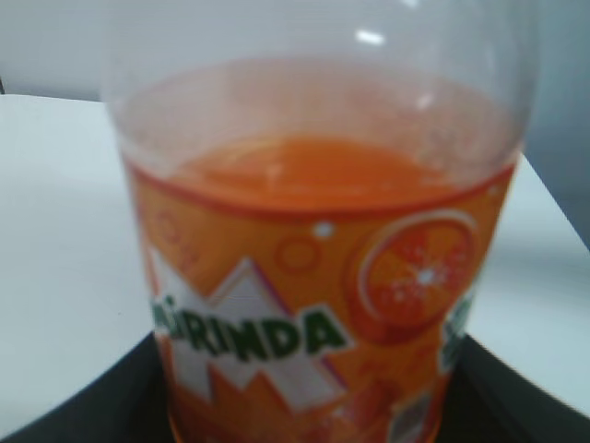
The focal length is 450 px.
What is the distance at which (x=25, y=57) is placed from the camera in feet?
1.197

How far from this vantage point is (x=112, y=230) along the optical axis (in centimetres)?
25.6

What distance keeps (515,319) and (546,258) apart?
6.1 centimetres

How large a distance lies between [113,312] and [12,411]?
5.5 centimetres

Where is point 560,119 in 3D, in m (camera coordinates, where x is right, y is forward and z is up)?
(0.226, 0.393, 0.077)

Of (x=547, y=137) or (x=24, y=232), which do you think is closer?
(x=24, y=232)

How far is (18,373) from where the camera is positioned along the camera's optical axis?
0.185 meters

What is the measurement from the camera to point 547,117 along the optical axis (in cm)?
39.5

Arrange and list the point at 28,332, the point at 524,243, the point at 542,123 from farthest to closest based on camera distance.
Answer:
the point at 542,123
the point at 524,243
the point at 28,332

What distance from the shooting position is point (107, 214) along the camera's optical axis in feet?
0.871

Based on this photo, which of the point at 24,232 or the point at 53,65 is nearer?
the point at 24,232

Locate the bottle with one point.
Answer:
(318,278)

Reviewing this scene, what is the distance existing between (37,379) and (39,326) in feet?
0.091

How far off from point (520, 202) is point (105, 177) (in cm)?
27.8

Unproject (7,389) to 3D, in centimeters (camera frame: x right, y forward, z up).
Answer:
(-11.4, 17.9, -7.1)

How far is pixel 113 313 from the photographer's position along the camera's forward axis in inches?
8.38

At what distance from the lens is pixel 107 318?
0.690ft

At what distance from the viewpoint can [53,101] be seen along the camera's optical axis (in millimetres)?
359
